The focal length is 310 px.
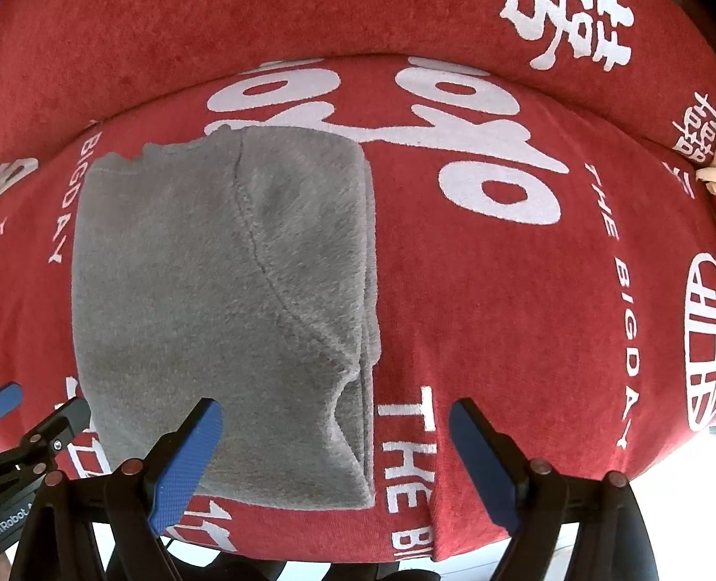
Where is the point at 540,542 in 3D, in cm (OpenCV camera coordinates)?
(4.2, 5.4, 4.2)

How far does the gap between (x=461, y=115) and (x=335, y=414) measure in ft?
0.949

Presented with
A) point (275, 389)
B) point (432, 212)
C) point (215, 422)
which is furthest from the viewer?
point (432, 212)

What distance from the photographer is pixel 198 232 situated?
17.3cm

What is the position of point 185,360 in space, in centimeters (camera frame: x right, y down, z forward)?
(-10.2, 4.0, 16.2)

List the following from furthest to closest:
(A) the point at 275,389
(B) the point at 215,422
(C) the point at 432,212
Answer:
(C) the point at 432,212 → (A) the point at 275,389 → (B) the point at 215,422

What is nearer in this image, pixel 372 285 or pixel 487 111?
pixel 372 285

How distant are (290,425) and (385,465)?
85mm

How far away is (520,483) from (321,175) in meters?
0.186

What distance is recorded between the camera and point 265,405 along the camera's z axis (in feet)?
0.525

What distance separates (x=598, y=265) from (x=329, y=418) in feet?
0.912

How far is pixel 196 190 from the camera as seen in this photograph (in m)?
0.182

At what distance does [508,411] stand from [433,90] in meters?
0.310

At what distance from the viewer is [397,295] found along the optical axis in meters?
0.217

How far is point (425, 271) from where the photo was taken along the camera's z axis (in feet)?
0.731

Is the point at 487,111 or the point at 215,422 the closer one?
the point at 215,422

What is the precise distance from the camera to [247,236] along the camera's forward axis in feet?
0.571

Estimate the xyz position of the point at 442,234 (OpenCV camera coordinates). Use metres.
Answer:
(0.064, -0.043, 0.230)

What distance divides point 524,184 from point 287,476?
11.77 inches

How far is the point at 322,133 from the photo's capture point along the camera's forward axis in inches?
8.12

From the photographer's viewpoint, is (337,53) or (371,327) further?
(337,53)

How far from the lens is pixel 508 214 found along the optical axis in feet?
0.778

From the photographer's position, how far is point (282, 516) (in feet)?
0.639
